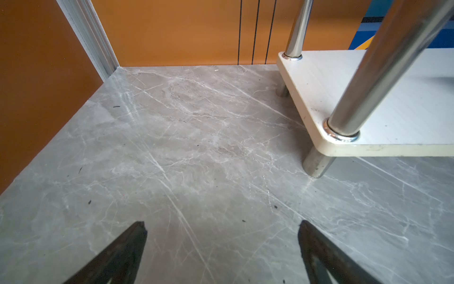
The chrome post at (409, 28) lies roughly 15 centimetres from the fingertips.
